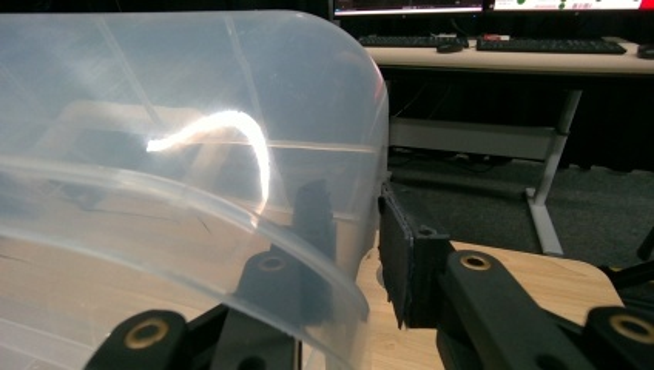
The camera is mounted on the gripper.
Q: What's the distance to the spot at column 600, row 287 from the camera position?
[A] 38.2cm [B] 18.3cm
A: [A] 38.2cm
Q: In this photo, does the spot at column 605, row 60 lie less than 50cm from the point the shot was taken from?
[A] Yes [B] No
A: [B] No
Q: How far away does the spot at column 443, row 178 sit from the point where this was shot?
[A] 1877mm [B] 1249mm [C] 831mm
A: [A] 1877mm
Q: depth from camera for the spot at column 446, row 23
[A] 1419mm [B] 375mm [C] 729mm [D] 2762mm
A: [A] 1419mm
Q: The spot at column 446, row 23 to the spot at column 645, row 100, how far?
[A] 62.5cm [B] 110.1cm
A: [B] 110.1cm
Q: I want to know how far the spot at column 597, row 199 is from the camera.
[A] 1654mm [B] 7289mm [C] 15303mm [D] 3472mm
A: [A] 1654mm
